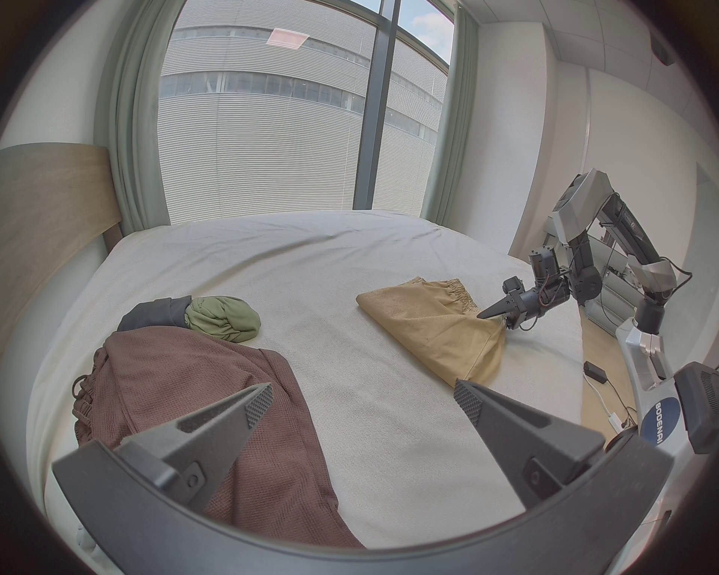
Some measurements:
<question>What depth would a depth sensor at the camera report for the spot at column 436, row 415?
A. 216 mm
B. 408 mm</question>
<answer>A</answer>
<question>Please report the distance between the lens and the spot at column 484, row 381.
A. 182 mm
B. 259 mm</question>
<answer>B</answer>
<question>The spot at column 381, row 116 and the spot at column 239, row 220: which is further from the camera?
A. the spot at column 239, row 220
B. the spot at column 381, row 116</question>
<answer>B</answer>
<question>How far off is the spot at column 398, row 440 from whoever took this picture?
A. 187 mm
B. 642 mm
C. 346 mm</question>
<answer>A</answer>
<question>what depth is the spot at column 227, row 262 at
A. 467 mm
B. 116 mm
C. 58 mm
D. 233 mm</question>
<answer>A</answer>
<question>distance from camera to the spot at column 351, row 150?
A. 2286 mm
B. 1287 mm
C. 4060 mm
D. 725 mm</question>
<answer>B</answer>
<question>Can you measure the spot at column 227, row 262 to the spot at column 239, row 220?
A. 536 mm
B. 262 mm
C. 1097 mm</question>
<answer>A</answer>
